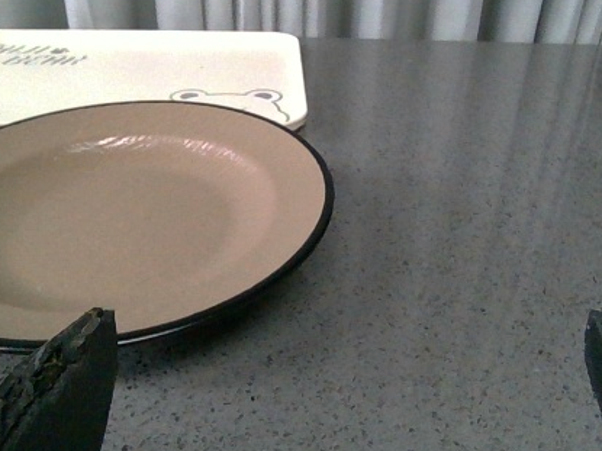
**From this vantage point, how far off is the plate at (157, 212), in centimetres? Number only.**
33.1

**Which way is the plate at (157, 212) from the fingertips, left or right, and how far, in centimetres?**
left: 8.6

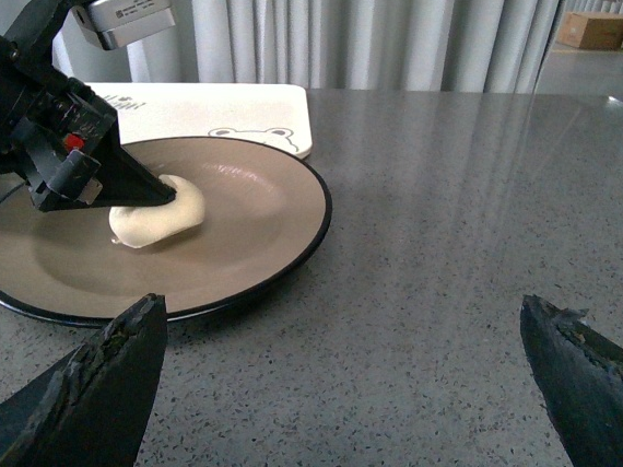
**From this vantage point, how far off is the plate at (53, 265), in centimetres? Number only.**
25.8

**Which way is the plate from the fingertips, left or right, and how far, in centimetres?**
left: 15.6

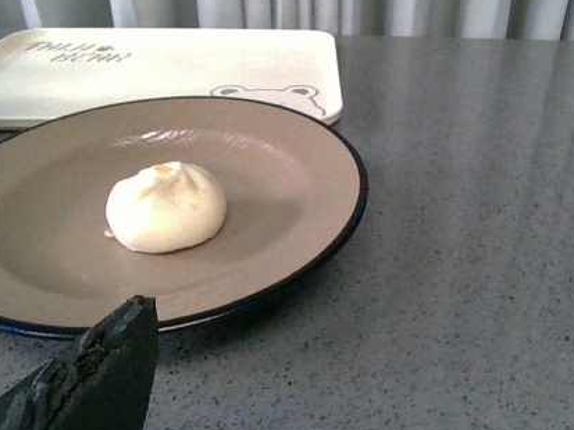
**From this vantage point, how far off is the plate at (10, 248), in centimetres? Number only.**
26.8

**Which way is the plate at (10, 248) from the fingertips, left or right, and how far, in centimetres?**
left: 16.3

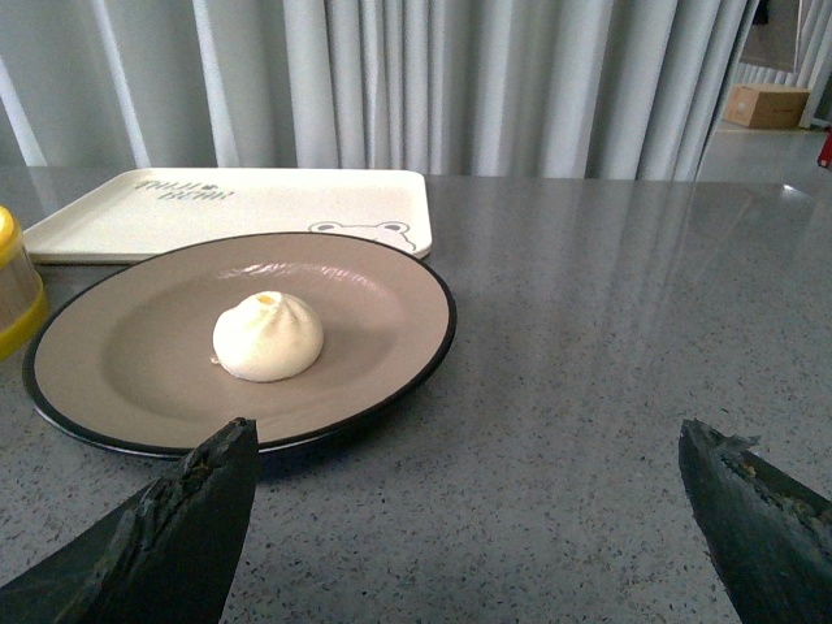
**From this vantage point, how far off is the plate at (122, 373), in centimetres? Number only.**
26.8

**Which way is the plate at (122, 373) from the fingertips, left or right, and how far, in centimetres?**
left: 16.1

